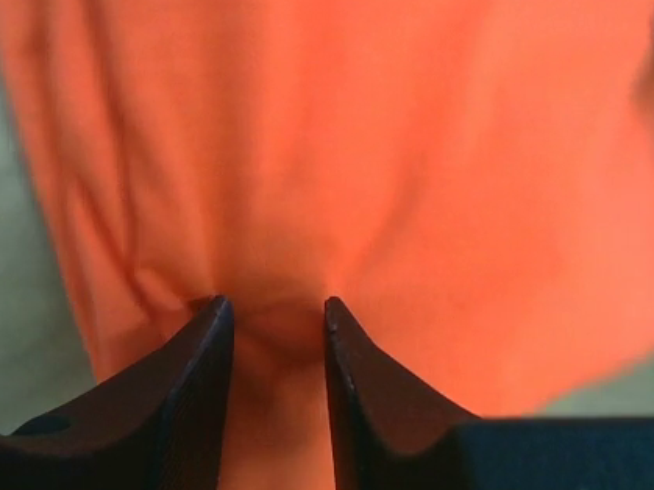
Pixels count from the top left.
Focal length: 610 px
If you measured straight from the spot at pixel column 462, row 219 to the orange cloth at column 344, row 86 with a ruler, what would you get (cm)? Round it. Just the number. 5
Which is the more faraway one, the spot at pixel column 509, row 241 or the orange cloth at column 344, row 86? spot at pixel column 509, row 241
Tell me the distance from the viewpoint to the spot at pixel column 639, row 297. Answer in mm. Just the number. 228
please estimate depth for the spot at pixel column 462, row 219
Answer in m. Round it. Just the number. 0.18
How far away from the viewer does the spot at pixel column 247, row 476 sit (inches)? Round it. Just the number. 6
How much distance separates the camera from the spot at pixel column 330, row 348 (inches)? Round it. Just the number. 5
